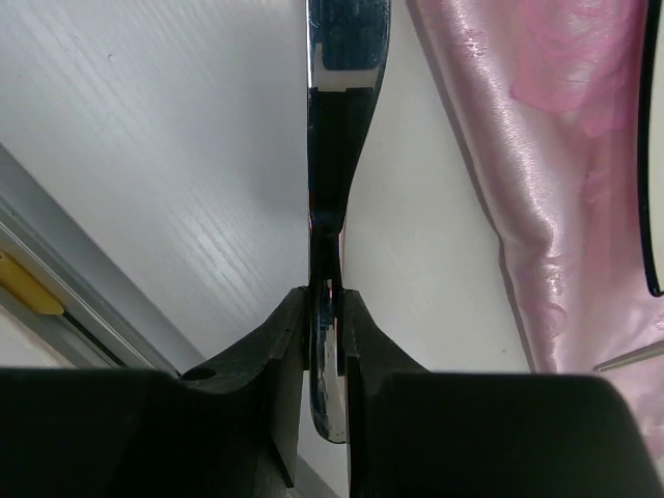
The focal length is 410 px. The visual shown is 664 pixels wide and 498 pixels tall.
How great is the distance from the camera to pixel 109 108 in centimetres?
14.3

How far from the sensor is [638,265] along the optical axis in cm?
21.0

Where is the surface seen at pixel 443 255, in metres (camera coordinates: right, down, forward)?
(0.048, 0.005, 0.193)

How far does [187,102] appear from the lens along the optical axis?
0.479ft

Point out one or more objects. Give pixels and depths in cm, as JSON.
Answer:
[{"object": "thin knife", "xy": [348, 42], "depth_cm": 9.8}]

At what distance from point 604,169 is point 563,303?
0.070 meters

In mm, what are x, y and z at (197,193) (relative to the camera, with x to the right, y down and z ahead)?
(-57, -21, 162)

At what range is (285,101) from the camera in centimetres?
15.1

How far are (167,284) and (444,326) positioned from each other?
137 mm

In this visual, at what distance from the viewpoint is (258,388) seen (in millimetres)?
66

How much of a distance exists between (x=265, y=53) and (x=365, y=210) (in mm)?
73

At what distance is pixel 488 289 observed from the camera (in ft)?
0.680

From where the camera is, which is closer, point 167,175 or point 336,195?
point 336,195

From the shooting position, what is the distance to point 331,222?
0.422 ft

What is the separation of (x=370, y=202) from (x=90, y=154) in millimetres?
109

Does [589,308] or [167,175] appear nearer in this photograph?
[167,175]

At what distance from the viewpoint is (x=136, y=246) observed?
0.549ft
